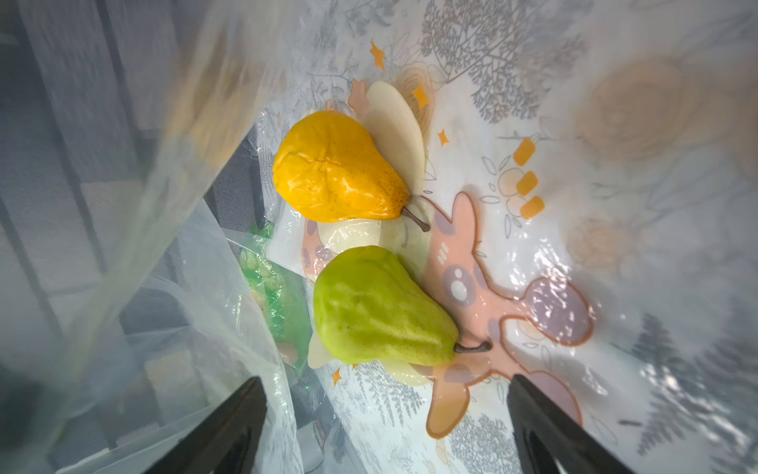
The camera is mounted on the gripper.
### Tell me whether the yellow-orange pear at (336, 168) sits left of the fingers. (Y/N)
Y

### Would the gripper still be short of the yellow-orange pear at (336, 168) after advancing 20 cm in the direction it points? (Y/N)
N

### Please tell me how far I should go up or down in the end effector's frame to center on the yellow-orange pear at (336, 168). Round it. Answer in a sentence.
Jog 5 cm up.

### I want to know the distance between the gripper fingertips and the green pear at (377, 312). Round it. Answer in a sentence.
The fingertips are 5 cm from the green pear at (377, 312).

